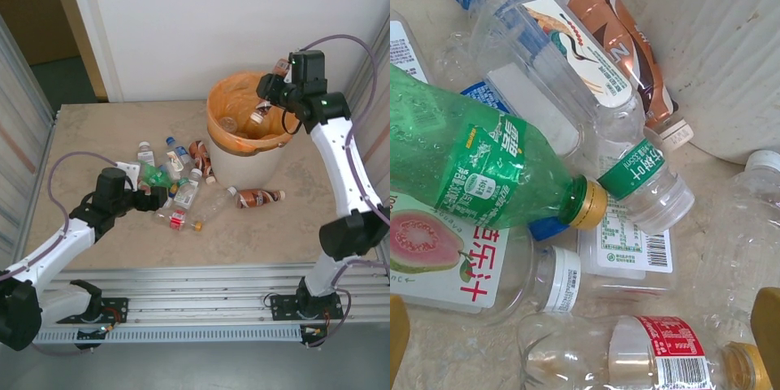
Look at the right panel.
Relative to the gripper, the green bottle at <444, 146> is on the left.
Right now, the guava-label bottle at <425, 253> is 11.5 centimeters from the gripper tips.
